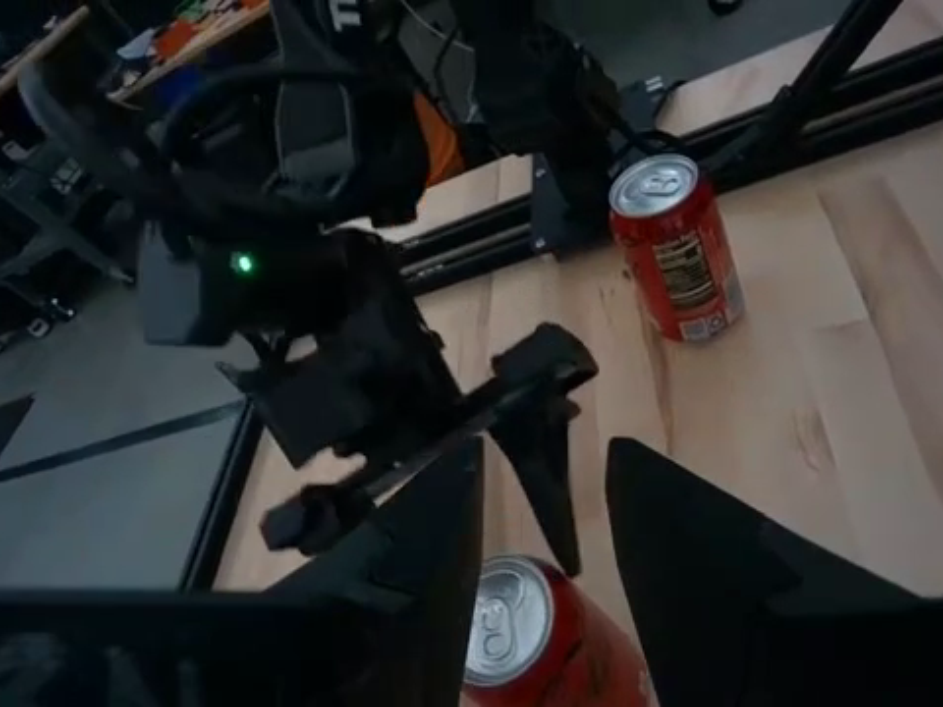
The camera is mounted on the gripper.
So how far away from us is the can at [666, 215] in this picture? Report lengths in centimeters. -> Roughly 36.8 centimeters from the viewpoint.
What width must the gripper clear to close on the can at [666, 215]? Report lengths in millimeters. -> Around 62 millimeters, I'd say.
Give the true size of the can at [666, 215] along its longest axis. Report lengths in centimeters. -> Around 12.6 centimeters, longest side.
